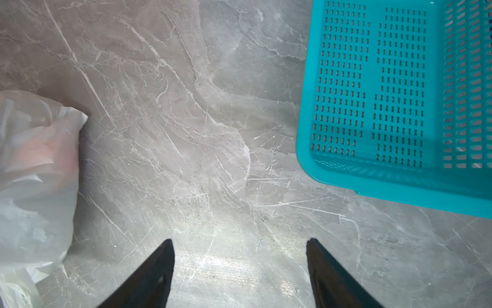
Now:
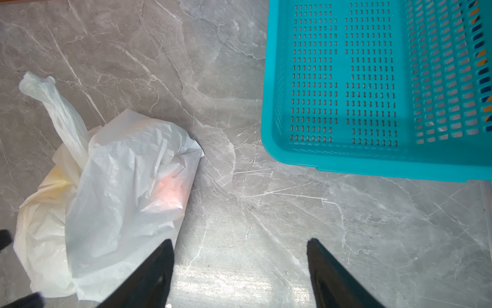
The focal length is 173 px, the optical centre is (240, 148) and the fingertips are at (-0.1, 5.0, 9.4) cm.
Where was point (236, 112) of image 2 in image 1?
[254, 112]
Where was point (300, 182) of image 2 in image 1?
[319, 195]
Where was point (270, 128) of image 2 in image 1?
[306, 140]
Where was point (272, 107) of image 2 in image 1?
[309, 116]
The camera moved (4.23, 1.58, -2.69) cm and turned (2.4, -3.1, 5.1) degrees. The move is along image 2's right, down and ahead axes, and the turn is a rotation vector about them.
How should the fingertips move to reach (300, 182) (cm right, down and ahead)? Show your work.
In image 1: (319, 195)
Lens distortion: small
Without the rotation = (319, 195) rotated by (-2.4, 3.1, -5.1) degrees = (336, 196)
Parallax in x = 336 - 300 = 36 px
Pixels from centre = 336 - 240 = 96 px
Depth = (focal length × move right - pixels from centre × move ahead) / parallax = (173 × 4.23 - 96 × (-2.69)) / 36 = (731.79 - (-258.24)) / 36 = 990.03 / 36 = 27.5 cm
Right of the camera ≈ 9.7 cm
Down from the camera ≈ 5.0 cm
From the fingertips = (right, down, depth) - fingertips = (9.7, 5.0, 27.5) - (-0.1, 5.0, 9.4) = (9.8, 0.0, 18.1) cm
Between the fingers? no
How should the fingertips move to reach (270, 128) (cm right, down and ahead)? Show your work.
In image 1: (306, 140)
Lens distortion: small
Without the rotation = (306, 140) rotated by (-2.4, 3.1, -5.1) degrees = (316, 141)
Parallax in x = 316 - 270 = 46 px
Pixels from centre = 316 - 240 = 76 px
Depth = (focal length × move right - pixels from centre × move ahead) / parallax = (173 × 4.23 - 76 × (-2.69)) / 46 = (731.79 - (-204.44)) / 46 = 936.23 / 46 = 20.4 cm
Right of the camera ≈ 3.6 cm
Down from the camera ≈ -2.2 cm
From the fingertips = (right, down, depth) - fingertips = (3.6, -2.2, 20.4) - (-0.1, 5.0, 9.4) = (3.7, -7.2, 11.0) cm
Between the fingers? no
